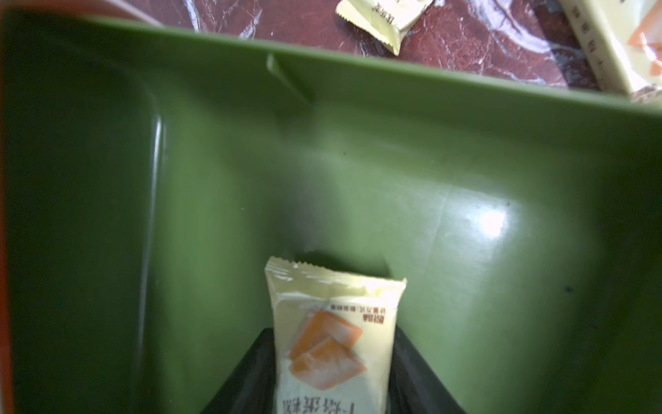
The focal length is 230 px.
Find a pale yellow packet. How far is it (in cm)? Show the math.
Position in the image: (334, 309)
Edge pixels: (274, 335), (392, 354)
Span in the image = √((392 − 274)² + (354 − 335)²) = 120 px
Physical span ≈ 4.0 cm
Distance from the camera = focal length × physical span / span in the image = 230 × 4.0 / 120 = 7.7 cm
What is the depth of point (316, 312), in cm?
7.7
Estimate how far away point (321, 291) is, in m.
0.079
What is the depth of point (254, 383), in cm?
6.7
